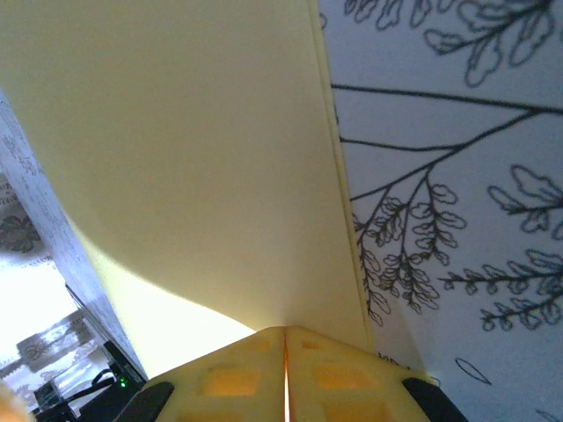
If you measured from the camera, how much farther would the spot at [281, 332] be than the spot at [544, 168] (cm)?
5

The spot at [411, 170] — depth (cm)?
5

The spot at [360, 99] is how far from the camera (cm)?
5

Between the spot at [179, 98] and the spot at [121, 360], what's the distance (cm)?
47

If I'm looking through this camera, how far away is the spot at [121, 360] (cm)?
45

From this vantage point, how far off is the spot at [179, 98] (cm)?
8

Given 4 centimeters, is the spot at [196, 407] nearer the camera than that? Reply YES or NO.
NO.

